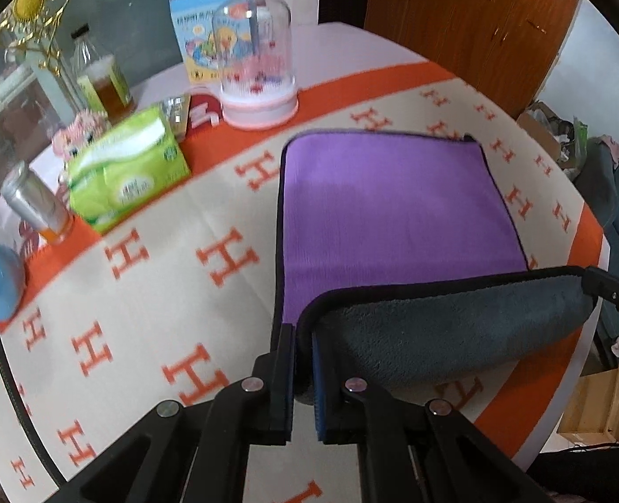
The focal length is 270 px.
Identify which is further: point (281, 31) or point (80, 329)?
point (281, 31)

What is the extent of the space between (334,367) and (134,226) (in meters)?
0.269

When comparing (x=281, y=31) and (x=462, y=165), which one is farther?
(x=462, y=165)

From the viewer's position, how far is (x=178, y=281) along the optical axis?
0.230m

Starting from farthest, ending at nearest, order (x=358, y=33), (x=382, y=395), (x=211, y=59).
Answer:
(x=358, y=33), (x=211, y=59), (x=382, y=395)

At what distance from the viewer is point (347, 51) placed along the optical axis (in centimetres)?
46.0

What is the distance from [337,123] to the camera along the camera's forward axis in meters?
0.334

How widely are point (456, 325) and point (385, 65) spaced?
0.522 meters

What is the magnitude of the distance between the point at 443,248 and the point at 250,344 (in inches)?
8.11

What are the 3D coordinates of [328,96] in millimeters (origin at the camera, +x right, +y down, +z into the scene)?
(30, -236, 365)

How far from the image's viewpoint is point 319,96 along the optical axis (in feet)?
1.191

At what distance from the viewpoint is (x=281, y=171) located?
0.286 m

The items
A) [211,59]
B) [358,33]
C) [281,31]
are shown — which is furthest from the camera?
[358,33]

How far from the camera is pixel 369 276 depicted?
0.236m

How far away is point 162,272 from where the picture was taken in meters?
0.233

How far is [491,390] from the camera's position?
0.644 ft

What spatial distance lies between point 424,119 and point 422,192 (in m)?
0.165

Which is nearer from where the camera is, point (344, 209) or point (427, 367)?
point (427, 367)

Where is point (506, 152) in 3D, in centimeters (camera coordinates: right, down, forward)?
(33.6, -17.1, 34.9)

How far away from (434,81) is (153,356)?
2.078 ft

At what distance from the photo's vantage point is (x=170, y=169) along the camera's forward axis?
0.832ft

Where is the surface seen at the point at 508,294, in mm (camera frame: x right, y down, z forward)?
(131, 26, 143)

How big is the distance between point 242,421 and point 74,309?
27.9 cm
